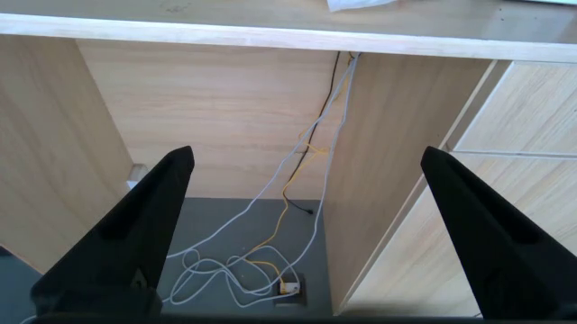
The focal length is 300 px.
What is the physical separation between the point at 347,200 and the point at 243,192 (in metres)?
0.506

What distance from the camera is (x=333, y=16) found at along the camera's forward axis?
28.5 centimetres

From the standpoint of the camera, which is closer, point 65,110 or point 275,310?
point 65,110

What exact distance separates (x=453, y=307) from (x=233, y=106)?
85.7cm

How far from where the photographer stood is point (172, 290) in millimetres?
1047

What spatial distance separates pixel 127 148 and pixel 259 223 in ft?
1.809

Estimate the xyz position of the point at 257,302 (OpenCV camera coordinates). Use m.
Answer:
(-0.112, 0.464, 1.032)

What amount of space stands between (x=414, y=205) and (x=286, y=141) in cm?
61.4

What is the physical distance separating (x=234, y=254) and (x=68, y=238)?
1.697 ft

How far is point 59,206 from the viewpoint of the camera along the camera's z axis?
0.759 m

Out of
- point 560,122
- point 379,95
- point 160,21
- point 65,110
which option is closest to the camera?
point 160,21

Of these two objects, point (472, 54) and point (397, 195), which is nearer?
point (472, 54)

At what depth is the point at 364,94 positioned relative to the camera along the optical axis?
75.7cm

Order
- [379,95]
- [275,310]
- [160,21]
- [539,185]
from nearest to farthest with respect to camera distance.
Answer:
[160,21], [539,185], [379,95], [275,310]

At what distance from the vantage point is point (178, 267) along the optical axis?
1.093 meters

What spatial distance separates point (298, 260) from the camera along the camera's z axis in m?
1.121

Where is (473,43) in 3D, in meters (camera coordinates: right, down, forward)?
(0.162, -0.108, 0.272)

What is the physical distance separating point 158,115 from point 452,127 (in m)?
0.858

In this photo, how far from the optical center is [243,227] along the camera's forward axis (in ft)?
3.918

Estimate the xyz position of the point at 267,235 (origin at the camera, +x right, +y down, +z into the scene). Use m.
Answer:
(-0.089, 0.268, 1.178)

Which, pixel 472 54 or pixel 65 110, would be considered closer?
pixel 472 54

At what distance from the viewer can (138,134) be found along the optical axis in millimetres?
1023

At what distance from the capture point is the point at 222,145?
1.055m
